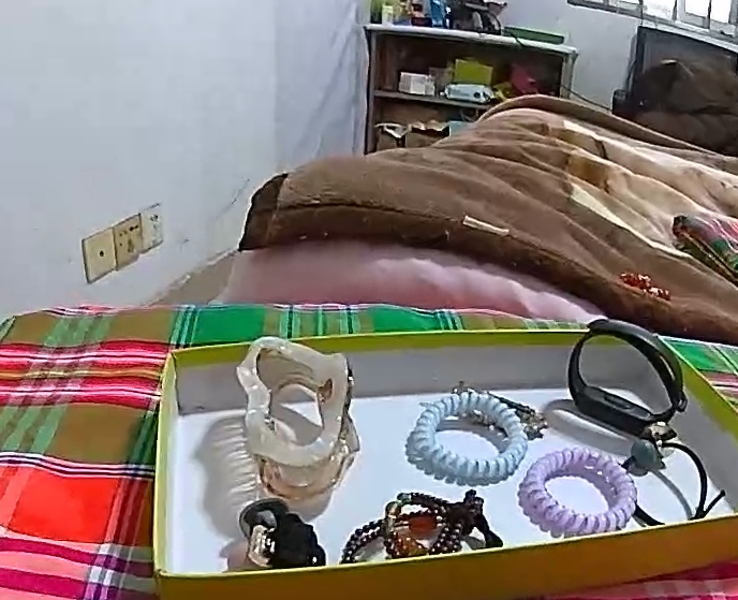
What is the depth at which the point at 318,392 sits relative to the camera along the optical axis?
0.290 m

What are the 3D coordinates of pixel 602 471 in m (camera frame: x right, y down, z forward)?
(0.110, 0.075, 0.288)

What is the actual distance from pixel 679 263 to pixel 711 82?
1849 mm

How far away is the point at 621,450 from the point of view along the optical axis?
1.031 ft

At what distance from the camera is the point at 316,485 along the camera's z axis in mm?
249

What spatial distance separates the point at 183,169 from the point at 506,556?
137.3cm

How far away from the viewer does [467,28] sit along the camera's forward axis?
230.4cm

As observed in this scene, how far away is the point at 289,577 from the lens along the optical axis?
18.9 cm

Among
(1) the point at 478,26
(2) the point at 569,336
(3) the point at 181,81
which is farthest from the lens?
(1) the point at 478,26

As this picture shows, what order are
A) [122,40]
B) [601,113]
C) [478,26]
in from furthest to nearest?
[478,26] > [601,113] > [122,40]

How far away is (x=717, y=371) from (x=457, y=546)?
0.890 ft

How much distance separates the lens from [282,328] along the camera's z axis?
0.398 metres

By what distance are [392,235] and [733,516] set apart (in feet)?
1.293

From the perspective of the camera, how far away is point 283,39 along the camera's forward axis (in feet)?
5.825

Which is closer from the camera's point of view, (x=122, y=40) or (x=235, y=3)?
(x=122, y=40)

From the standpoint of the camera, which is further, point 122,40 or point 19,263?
point 122,40

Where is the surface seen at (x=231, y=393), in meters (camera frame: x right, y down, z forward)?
(-0.069, 0.046, 0.326)

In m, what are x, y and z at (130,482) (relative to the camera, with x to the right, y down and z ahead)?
(-0.105, 0.077, 0.269)

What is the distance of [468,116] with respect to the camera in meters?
2.385

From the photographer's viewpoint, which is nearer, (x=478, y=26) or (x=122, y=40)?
(x=122, y=40)

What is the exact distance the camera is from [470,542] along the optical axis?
0.246 meters

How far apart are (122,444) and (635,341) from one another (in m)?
0.257

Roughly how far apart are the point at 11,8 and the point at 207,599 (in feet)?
3.472
